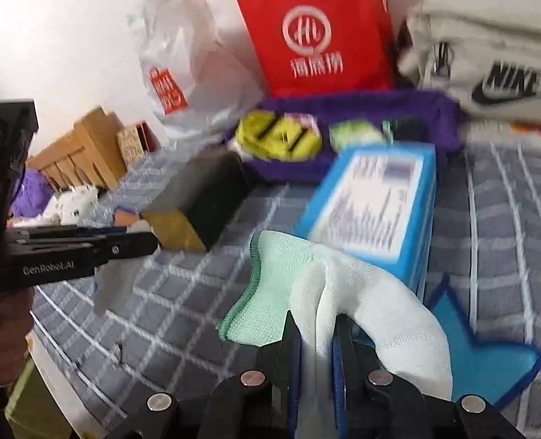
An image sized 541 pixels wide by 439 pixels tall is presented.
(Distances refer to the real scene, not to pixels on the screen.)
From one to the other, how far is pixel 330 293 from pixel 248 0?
52.7cm

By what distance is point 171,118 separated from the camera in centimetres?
59.0

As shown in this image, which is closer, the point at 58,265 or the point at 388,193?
the point at 58,265

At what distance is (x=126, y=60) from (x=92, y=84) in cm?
24.9

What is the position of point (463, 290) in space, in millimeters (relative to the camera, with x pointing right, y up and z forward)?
(144, -52, 188)

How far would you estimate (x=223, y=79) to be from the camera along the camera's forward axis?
0.516m

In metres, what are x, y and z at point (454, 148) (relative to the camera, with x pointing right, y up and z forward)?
(0.188, 0.079, 0.267)

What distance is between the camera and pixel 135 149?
0.953m

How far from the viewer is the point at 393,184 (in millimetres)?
217

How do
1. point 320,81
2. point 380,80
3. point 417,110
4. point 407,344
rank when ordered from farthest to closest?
1. point 320,81
2. point 380,80
3. point 417,110
4. point 407,344

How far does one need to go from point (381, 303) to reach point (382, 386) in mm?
39

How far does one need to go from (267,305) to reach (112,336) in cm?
23.0

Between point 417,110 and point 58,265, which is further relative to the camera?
point 417,110

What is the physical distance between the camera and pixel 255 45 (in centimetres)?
49.0

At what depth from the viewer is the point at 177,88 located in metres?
0.513

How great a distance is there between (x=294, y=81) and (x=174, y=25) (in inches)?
9.80

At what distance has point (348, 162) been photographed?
260mm

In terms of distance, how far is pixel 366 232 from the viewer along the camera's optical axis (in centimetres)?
19.2

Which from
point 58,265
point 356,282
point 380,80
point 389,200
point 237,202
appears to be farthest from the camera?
point 380,80

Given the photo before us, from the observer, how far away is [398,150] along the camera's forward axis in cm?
24.8

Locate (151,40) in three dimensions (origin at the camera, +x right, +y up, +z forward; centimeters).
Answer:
(-23.3, 33.3, 46.0)

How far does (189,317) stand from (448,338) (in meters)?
0.219

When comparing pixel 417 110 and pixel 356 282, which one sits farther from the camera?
pixel 417 110
